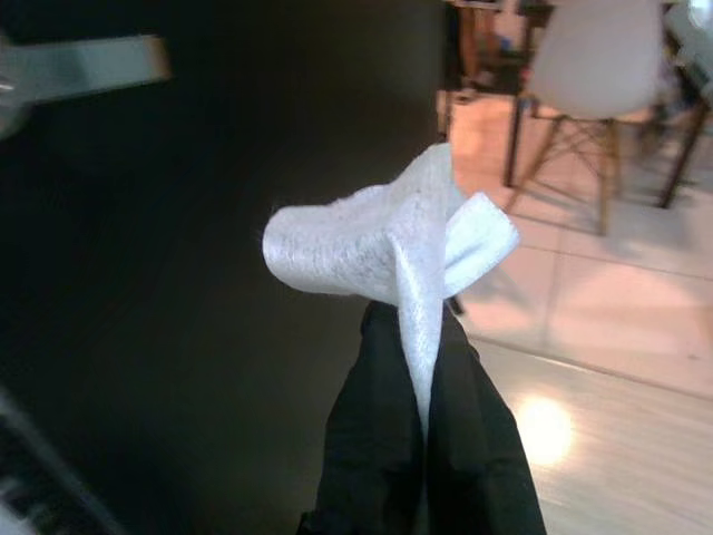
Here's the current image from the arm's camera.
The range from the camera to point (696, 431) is 94.6 centimeters.
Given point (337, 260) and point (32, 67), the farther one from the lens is point (32, 67).
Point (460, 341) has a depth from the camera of 8.1 centimeters.
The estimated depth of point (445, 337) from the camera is 7.9 centimeters.
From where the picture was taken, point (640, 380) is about 104.9 centimeters away.
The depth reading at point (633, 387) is 103.6 centimeters.
